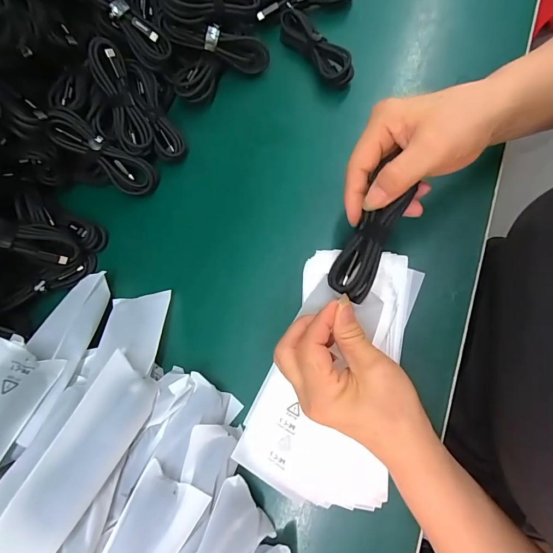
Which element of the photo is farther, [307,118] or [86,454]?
[307,118]

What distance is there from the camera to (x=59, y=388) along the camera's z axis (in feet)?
0.992

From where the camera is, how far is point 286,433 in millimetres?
293

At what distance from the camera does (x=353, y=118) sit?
391mm

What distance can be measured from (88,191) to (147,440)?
0.276m

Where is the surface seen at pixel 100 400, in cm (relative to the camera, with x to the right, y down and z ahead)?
(-13.5, 9.5, 26.8)

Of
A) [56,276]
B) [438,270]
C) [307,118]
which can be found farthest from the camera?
[307,118]

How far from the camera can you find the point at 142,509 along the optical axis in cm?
25.6

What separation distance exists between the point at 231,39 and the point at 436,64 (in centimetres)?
22.1

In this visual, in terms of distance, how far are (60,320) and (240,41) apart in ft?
1.104

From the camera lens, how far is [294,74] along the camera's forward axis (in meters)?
0.398

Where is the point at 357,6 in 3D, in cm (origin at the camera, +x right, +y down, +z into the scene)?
(9.5, -31.4, 40.7)

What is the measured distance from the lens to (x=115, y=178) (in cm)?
36.6

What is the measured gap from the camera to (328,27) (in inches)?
15.97

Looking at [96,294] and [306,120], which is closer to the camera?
[96,294]

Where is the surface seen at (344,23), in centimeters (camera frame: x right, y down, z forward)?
(7.9, -29.5, 40.7)

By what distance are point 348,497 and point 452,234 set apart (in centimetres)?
24.6

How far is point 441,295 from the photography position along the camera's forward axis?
0.316 metres

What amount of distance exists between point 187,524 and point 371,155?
11.97 inches

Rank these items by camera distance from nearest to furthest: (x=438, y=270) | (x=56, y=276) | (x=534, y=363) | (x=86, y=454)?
(x=534, y=363) < (x=86, y=454) < (x=438, y=270) < (x=56, y=276)

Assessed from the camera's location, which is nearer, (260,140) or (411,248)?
(411,248)

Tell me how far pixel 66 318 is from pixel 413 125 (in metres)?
0.330

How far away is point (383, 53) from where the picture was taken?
1.249 ft
